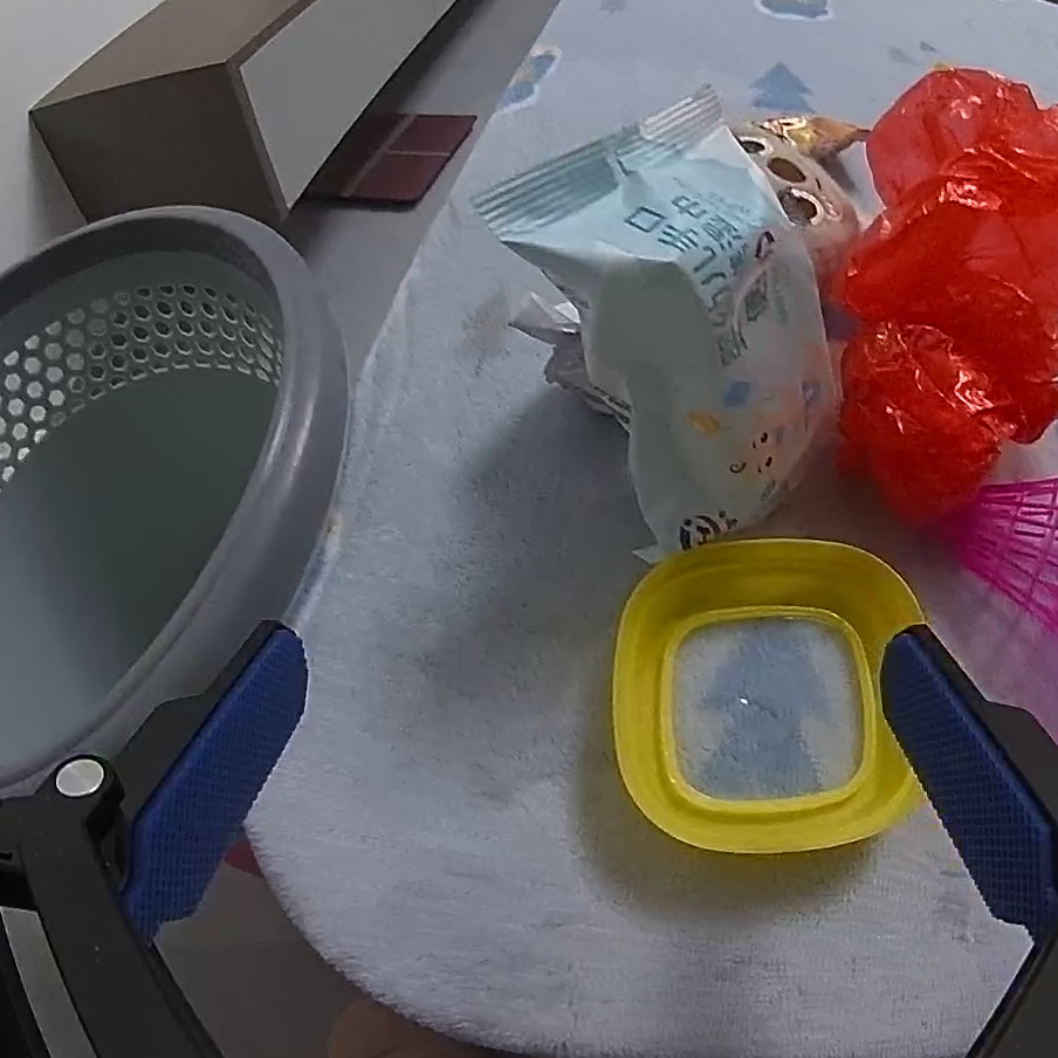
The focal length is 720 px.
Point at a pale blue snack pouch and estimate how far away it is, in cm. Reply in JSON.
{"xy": [699, 324], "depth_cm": 13.4}
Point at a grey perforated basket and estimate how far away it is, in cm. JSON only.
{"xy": [57, 488], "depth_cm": 31.1}
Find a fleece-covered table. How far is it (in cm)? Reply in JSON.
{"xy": [828, 32], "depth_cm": 38.4}
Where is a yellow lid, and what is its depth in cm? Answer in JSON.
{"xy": [763, 705], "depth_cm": 15.8}
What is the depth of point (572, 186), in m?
0.132
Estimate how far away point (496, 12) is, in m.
1.492
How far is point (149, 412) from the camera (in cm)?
33.1
